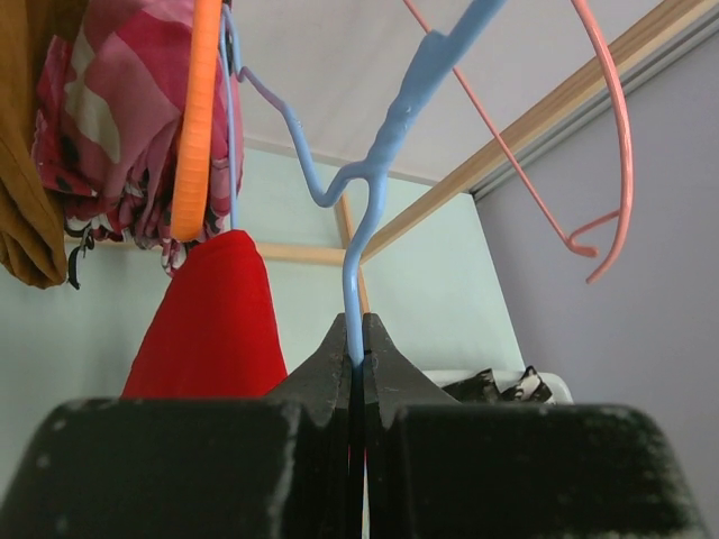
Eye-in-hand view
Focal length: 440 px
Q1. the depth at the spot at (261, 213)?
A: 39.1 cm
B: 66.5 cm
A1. B: 66.5 cm

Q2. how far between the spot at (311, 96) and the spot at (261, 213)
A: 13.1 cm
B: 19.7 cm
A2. B: 19.7 cm

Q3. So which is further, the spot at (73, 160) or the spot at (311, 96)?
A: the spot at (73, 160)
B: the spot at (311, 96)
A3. B: the spot at (311, 96)

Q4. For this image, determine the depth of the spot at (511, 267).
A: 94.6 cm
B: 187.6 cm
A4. A: 94.6 cm

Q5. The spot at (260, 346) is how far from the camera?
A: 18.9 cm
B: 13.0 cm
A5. A: 18.9 cm

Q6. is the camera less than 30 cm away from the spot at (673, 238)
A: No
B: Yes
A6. A: No

